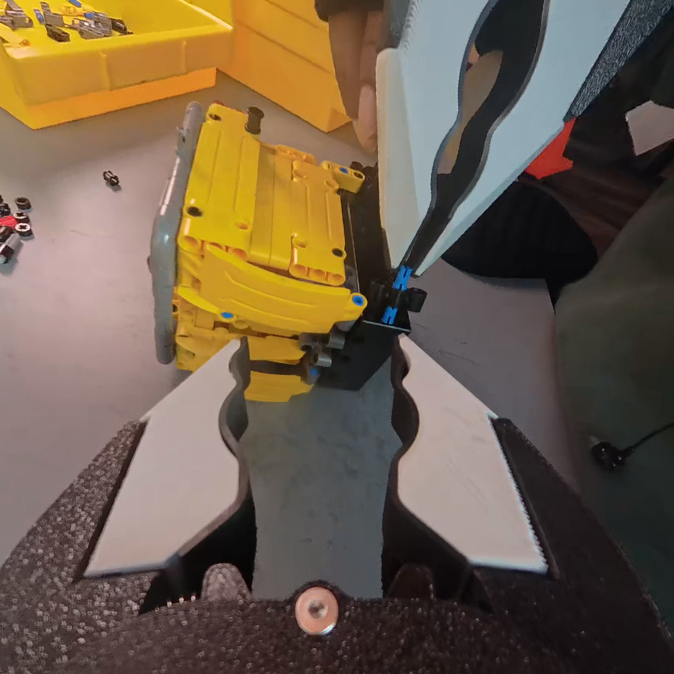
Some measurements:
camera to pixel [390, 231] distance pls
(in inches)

5.5 in.

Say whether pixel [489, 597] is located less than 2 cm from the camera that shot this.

No.

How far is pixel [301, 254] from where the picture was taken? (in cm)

14.4 cm.

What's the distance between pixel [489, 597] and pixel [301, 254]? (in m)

0.121 m.

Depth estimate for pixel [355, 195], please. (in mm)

193 mm.

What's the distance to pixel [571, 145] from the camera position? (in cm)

281.3 cm.

